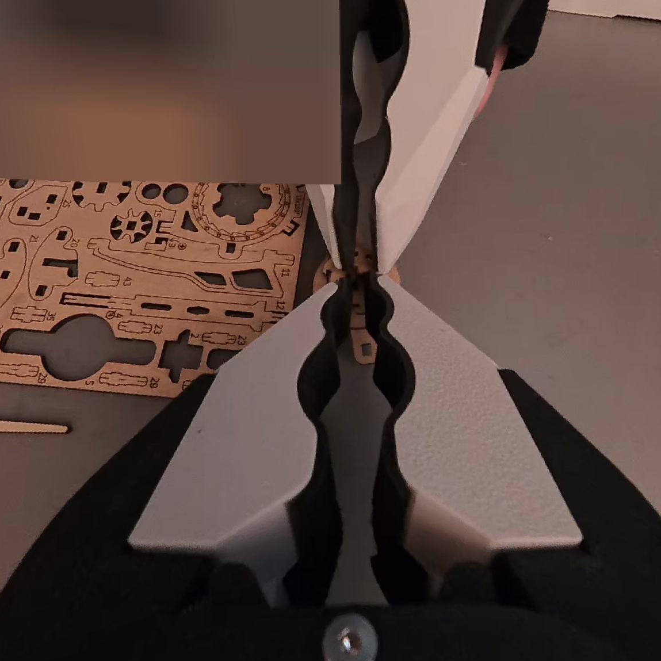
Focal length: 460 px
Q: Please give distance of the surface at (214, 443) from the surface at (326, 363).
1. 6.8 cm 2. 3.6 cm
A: 2
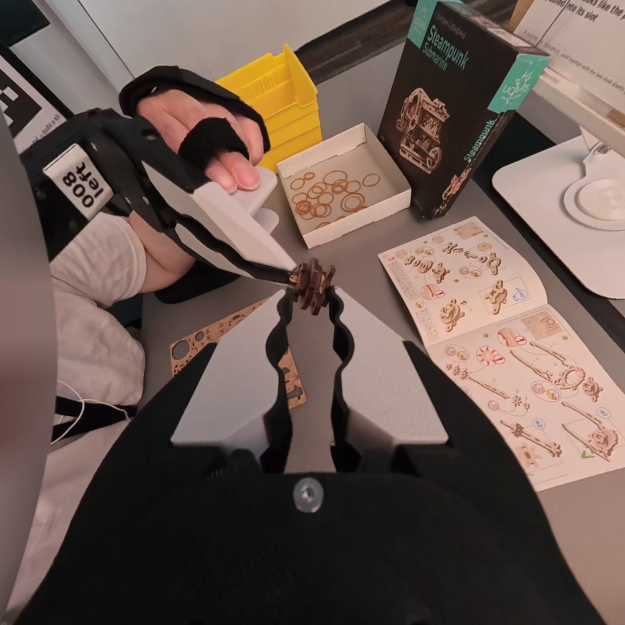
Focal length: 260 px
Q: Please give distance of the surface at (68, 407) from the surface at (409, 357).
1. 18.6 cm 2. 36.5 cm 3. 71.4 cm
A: 2
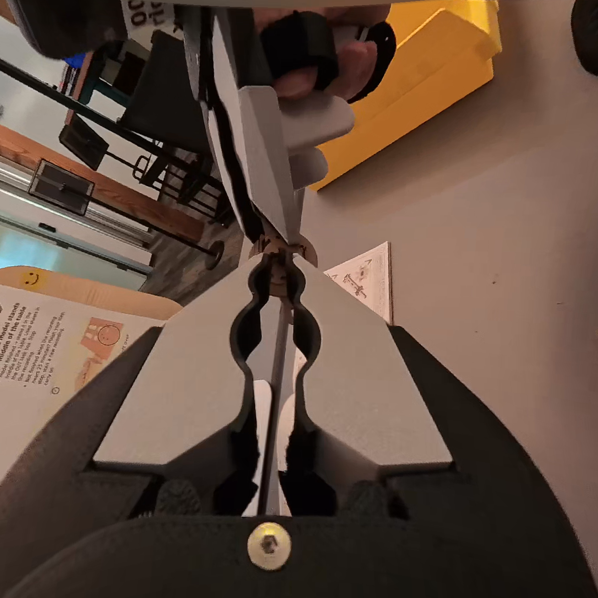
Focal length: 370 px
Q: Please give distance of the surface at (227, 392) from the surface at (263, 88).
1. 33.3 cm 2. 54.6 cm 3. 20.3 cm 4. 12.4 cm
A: 4
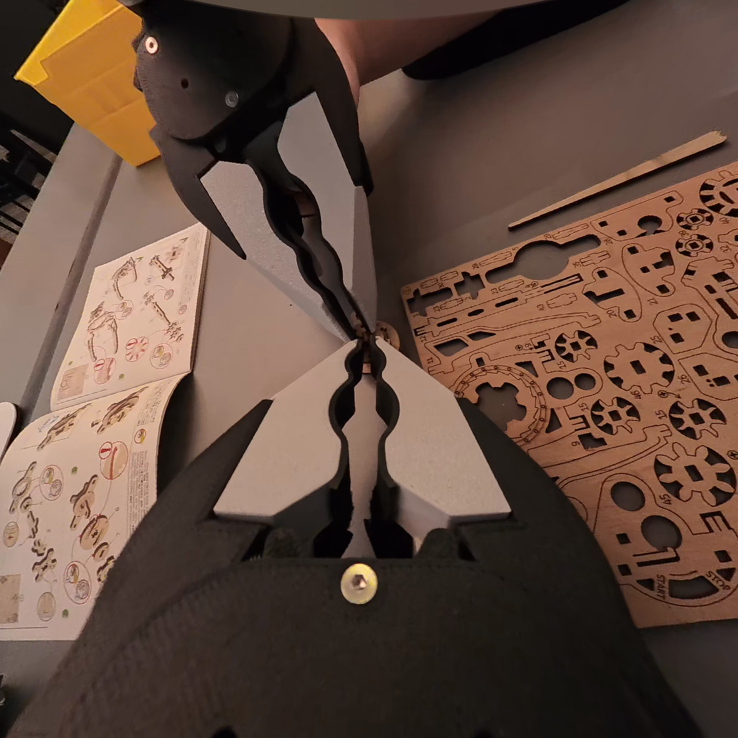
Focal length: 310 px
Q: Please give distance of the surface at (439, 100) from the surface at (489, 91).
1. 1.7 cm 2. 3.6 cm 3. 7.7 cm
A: 2
